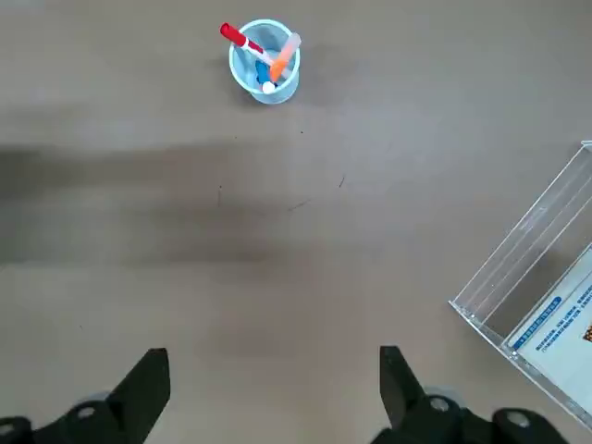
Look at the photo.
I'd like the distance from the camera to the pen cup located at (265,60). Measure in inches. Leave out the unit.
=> 18.5
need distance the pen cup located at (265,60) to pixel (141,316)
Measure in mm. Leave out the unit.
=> 469
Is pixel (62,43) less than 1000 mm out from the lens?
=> Yes
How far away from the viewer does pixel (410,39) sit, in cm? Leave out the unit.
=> 52.5
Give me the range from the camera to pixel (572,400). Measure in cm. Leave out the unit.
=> 41.6
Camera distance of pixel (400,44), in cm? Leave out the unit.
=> 52.7
